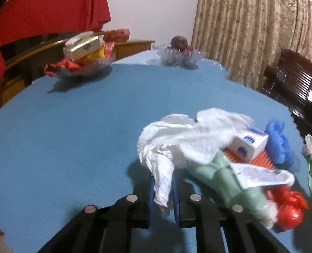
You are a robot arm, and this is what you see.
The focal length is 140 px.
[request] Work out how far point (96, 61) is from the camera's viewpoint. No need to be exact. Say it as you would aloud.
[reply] Thirty-seven centimetres.
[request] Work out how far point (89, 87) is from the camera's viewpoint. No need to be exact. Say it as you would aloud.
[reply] Thirty-eight centimetres.
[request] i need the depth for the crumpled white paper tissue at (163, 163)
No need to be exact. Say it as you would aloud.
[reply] Eleven centimetres.
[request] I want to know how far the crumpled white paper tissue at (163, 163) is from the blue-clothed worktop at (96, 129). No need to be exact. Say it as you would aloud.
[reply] Seventeen centimetres.
